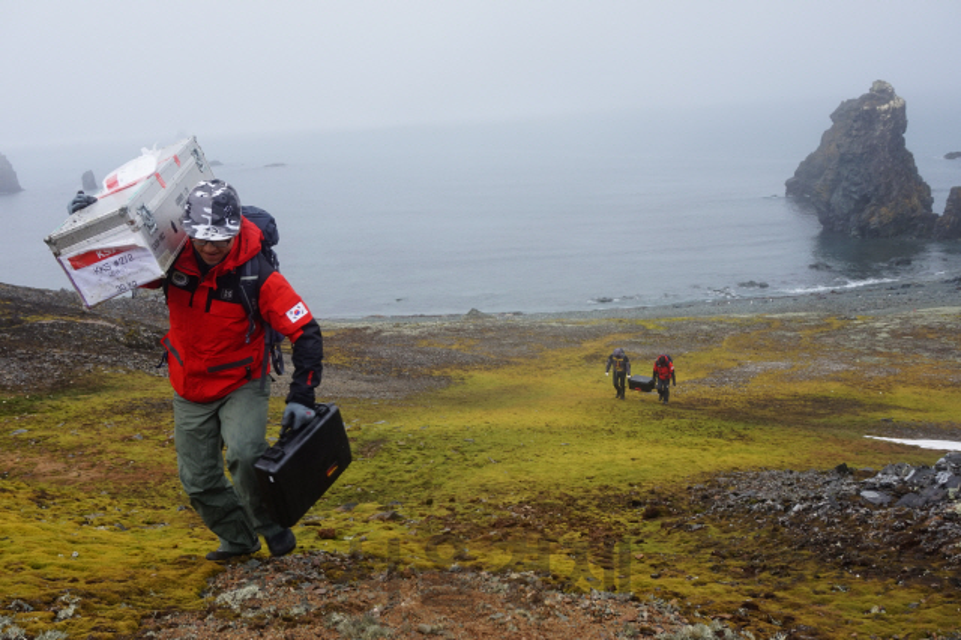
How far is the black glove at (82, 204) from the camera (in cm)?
539.5
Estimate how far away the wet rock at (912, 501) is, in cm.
797.7
